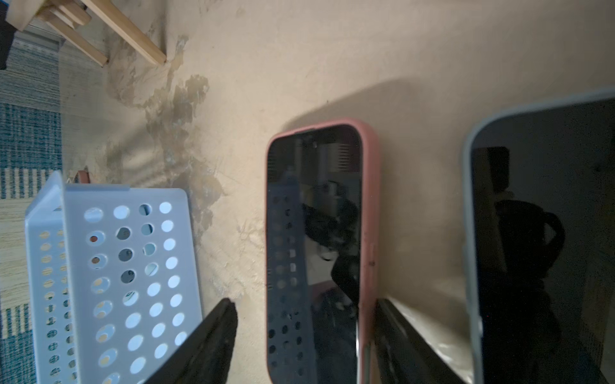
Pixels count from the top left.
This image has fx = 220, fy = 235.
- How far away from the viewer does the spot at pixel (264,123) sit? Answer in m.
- 0.150 m
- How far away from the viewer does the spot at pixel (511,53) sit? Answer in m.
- 0.079 m
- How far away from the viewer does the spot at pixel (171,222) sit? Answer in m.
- 0.188 m
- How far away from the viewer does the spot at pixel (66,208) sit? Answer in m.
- 0.134 m
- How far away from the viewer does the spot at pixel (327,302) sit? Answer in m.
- 0.104 m
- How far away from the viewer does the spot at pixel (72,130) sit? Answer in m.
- 0.475 m
